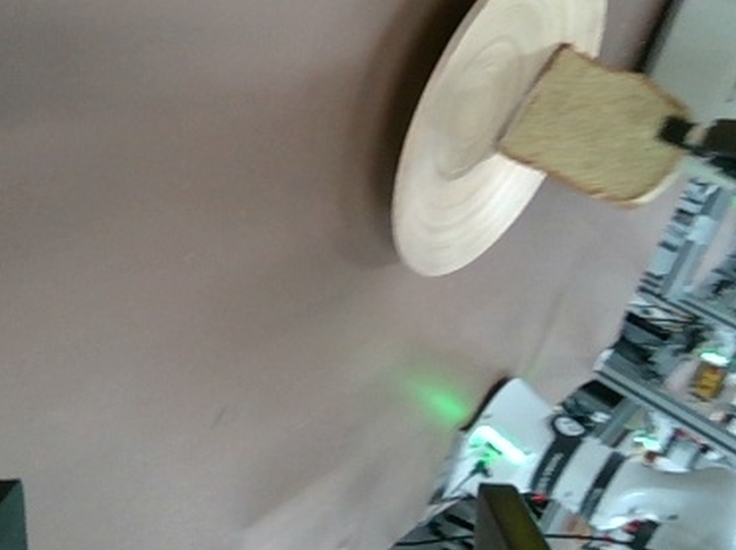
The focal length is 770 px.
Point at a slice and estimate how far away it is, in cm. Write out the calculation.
Pixel: (588, 123)
Edge pixels: (529, 94), (679, 165)
Size in pixels = √((679 - 529)² + (165 - 94)²) = 166 px
Physical size ≈ 14.0 cm
Distance = focal length · physical size / size in pixels = 770 · 14.0 / 166 = 64.9 cm
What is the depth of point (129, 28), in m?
0.374
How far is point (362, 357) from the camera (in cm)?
75.9
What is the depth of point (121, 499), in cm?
55.8
